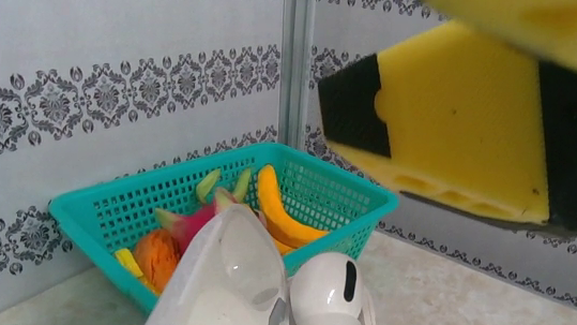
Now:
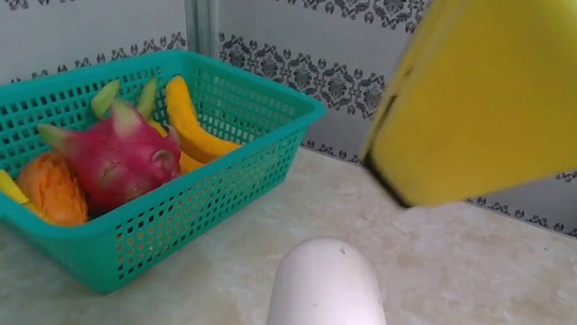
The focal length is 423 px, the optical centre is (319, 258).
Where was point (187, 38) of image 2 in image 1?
[279, 129]
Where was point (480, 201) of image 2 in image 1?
[549, 290]
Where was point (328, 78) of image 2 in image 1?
hidden
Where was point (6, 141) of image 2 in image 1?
[128, 219]
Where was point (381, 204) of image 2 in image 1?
[447, 290]
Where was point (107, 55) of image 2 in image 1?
[212, 147]
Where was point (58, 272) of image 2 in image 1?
out of view
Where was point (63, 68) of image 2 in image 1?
[178, 159]
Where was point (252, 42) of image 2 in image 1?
hidden
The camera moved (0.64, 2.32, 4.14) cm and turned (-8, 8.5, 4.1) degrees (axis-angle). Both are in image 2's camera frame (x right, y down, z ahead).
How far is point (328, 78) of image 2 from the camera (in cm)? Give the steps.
Match in image 1: hidden, so can't triangulate
Estimated depth: about 64.9 cm
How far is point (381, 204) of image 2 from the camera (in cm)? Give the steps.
Match in image 1: (447, 290)
Lens distortion: small
Without the rotation = (447, 290) rotated by (8, -8.5, -4.1) degrees = (381, 224)
Disparity in y = 224 - 204 = 20 px
Pixels from centre = 224 - 258 = -34 px
Depth = (focal length * move down - pixels from centre * move ahead) / disparity = (423 * 2.32 - (-34) * 4.14) / 20 = (981.36 - (-140.76)) / 20 = 1122.12 / 20 = 56.1 cm
